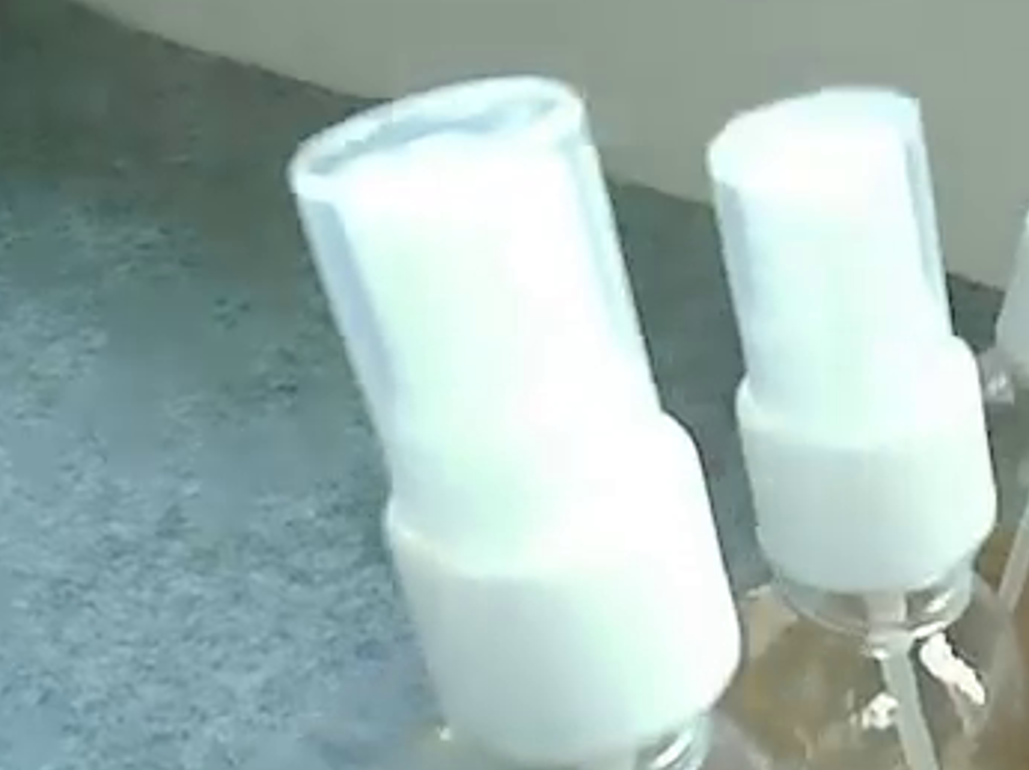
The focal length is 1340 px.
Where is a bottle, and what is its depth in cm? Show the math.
Location: (884, 679)
Edges: (757, 518), (992, 483)
Apparent size = √((992 − 757)² + (518 − 483)²) = 238 px
Real size ≈ 2.3 cm
Distance = focal length × real size / apparent size = 1340 × 2.3 / 238 = 12.9 cm
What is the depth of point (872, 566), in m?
0.13
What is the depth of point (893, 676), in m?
0.14
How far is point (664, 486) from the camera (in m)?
0.09
